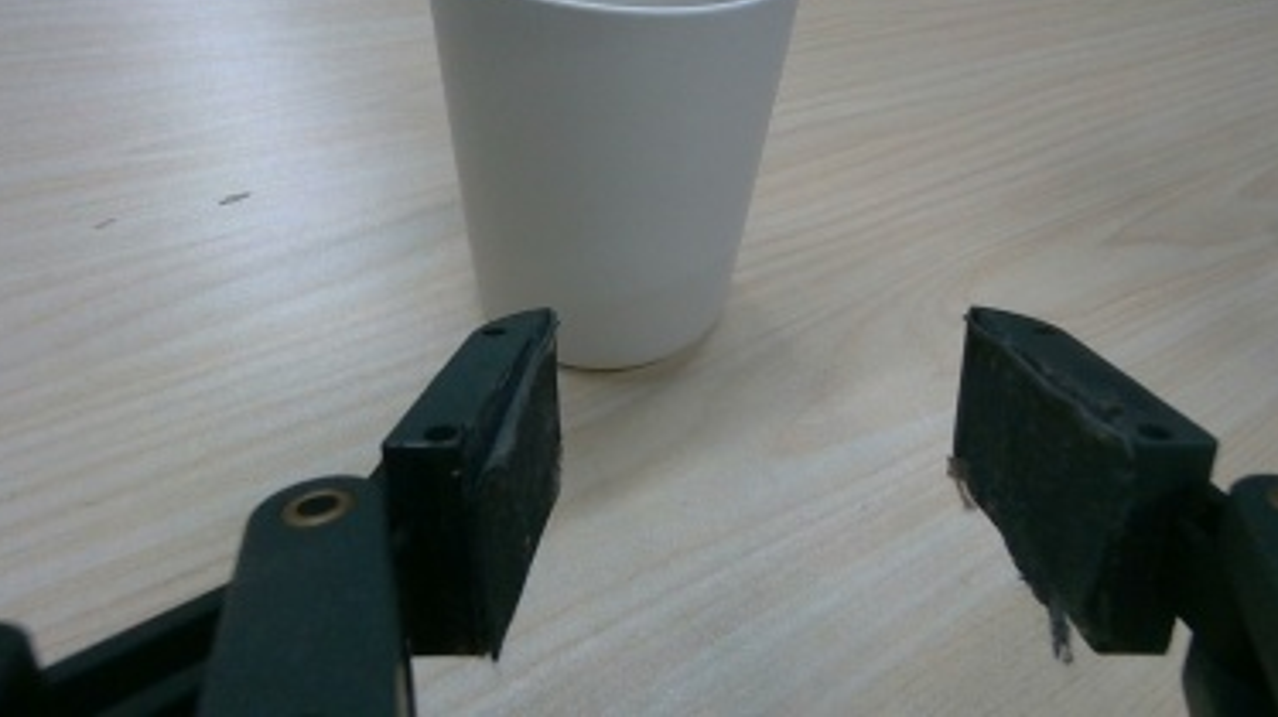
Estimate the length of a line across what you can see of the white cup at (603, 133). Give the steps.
True size ≈ 6.4 cm
Edges: (452, 133), (763, 133)
Size in the image = 763 - 452 = 311 px
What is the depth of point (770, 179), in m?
0.262
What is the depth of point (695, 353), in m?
0.199
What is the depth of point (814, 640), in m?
0.148
